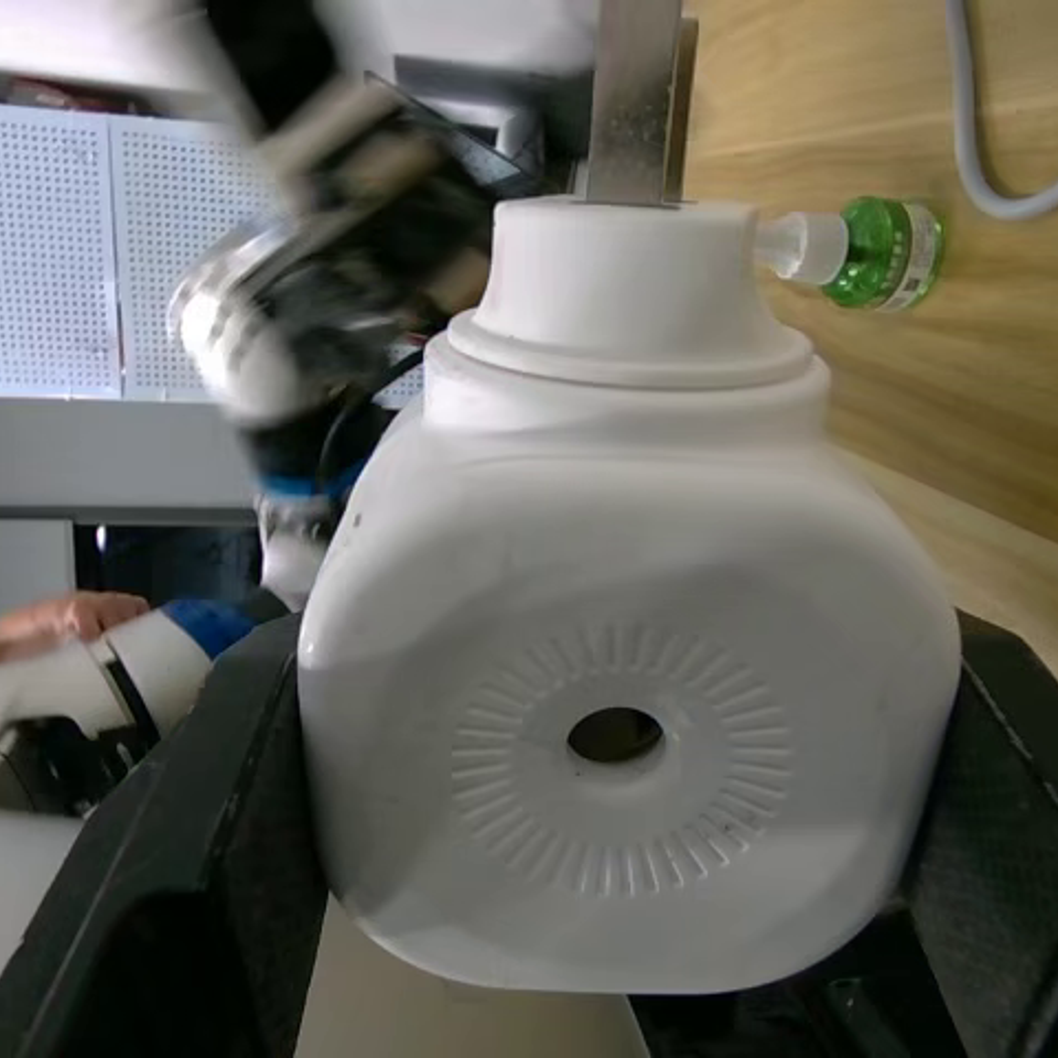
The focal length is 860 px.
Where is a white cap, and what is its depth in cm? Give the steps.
Location: (803, 247)
Endpoints: (801, 212), (801, 281)
Span in the image = 281 − 212 = 69 px
Real span ≈ 2.7 cm
Depth = focal length × real span ÷ span in the image = 860 × 2.7 ÷ 69 = 33.7 cm
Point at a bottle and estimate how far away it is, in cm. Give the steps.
Location: (871, 254)
Endpoints: (842, 304), (854, 201)
Span in the image = √((854 − 842)² + (304 − 201)²) = 104 px
Real span ≈ 4.1 cm
Depth = focal length × real span ÷ span in the image = 860 × 4.1 ÷ 104 = 33.9 cm
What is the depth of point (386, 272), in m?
0.229
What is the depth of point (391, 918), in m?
0.081
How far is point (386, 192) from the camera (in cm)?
22.2
